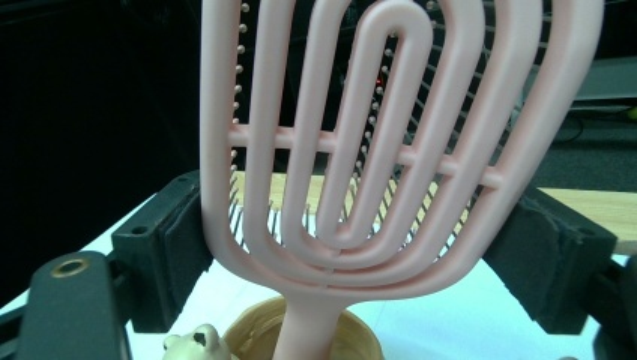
depth at the spot at pixel (169, 213) (centimeters): 7
the spot at pixel (621, 111)-the spot at pixel (114, 86) closer to camera: spot at pixel (114, 86)
more remote of the spot at pixel (38, 176) and the spot at pixel (146, 305): spot at pixel (38, 176)
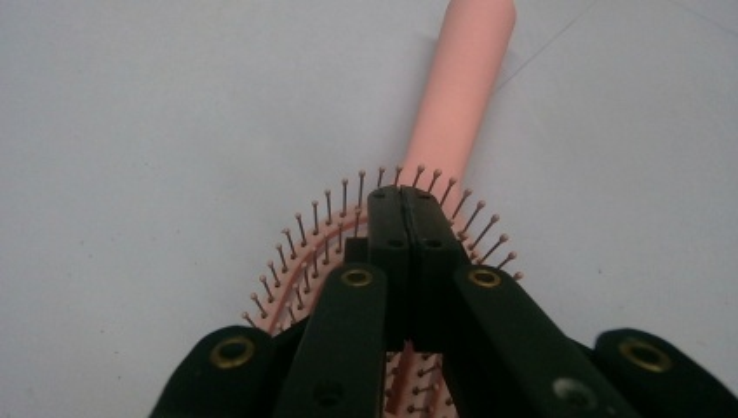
depth at the spot at pixel (611, 192) (centimeters): 15
the spot at pixel (183, 269)-the spot at pixel (576, 23) closer to camera: spot at pixel (183, 269)
more remote of the spot at pixel (399, 331) and the hairbrush at (456, 96): hairbrush at (456, 96)
